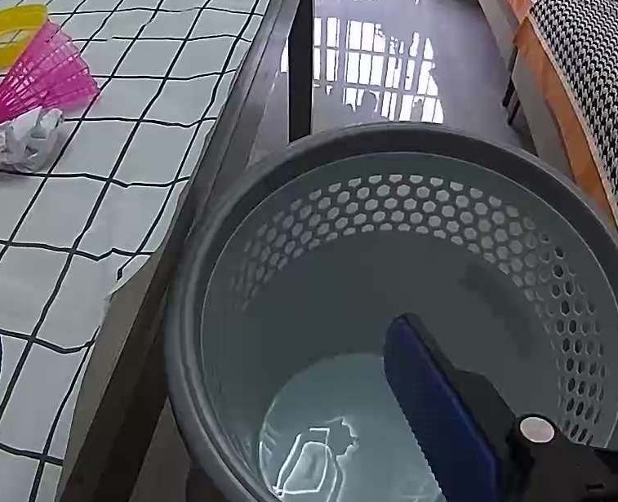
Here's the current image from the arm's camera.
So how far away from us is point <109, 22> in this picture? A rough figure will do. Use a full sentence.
Relative to the camera, point <109, 22> sits at a depth of 0.34 meters.
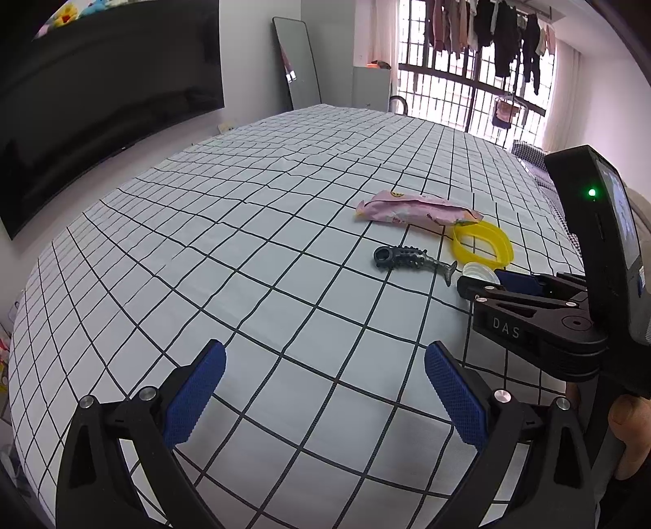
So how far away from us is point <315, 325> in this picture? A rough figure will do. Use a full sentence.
Relative to the camera, point <315, 325> sits at a depth of 0.17 meters.
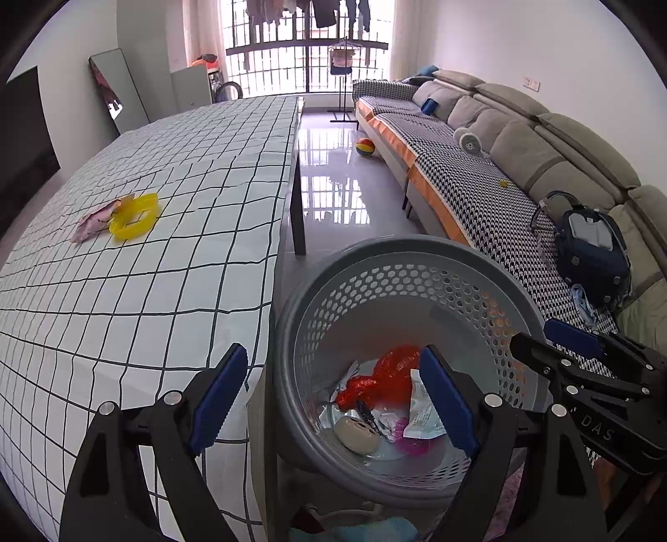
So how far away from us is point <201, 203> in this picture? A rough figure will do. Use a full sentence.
Relative to the camera, point <201, 203> sits at a depth of 0.27 meters.
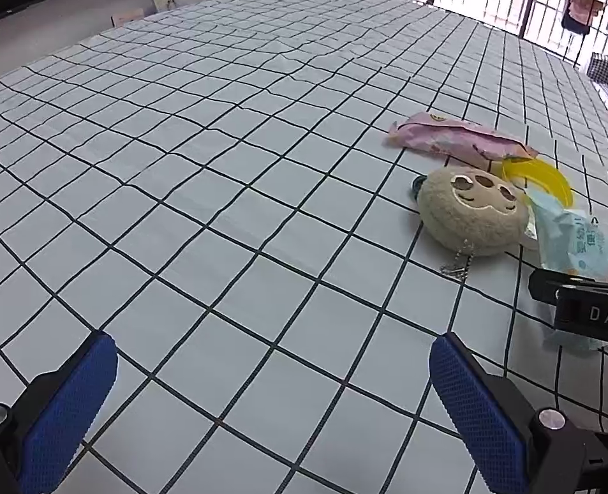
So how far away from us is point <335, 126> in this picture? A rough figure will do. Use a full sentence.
Relative to the camera, point <335, 126> sits at a depth of 0.34 meters.
